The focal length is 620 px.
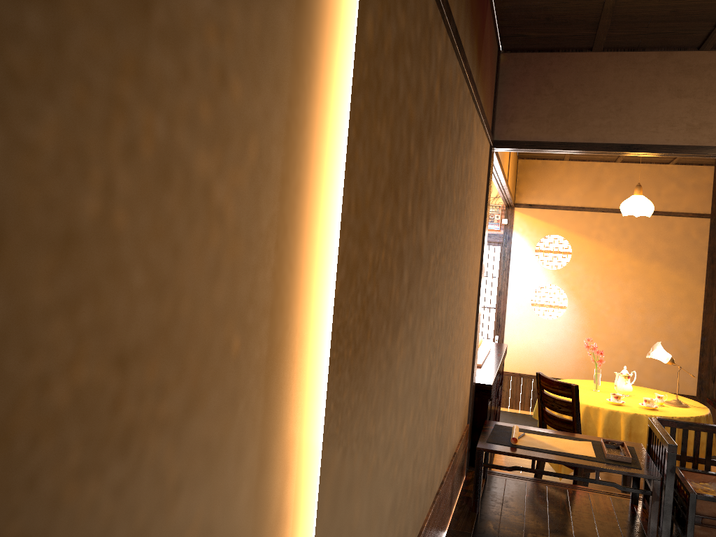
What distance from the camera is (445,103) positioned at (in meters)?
2.01

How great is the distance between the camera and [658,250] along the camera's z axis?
7.11 meters

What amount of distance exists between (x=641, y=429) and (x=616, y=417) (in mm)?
192

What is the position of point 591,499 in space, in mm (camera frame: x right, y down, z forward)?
(1324, 1414, 3518)

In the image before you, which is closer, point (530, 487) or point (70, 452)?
point (70, 452)

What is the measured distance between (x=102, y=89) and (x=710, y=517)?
3.27 metres

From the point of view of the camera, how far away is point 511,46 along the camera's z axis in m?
3.74

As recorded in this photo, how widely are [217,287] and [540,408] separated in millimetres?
4253

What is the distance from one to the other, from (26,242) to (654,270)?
7.58 m

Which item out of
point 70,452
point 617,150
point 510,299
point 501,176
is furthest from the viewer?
point 510,299

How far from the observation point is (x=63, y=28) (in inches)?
19.3

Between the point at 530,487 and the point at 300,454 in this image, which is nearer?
the point at 300,454

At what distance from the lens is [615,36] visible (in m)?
3.44

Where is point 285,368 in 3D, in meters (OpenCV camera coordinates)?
(-0.12, 0.20, 1.03)

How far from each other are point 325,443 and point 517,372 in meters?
6.82

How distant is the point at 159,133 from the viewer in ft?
2.06

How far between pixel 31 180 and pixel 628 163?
7617 millimetres

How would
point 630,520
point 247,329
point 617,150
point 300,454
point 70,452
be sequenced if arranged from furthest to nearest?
point 617,150, point 630,520, point 300,454, point 247,329, point 70,452

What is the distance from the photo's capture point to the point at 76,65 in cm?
51

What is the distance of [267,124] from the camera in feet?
2.90

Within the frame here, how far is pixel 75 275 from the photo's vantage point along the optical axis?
1.72ft

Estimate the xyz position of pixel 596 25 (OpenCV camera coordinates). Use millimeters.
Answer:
(1278, -1205, 3318)

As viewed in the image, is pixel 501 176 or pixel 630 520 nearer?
pixel 630 520
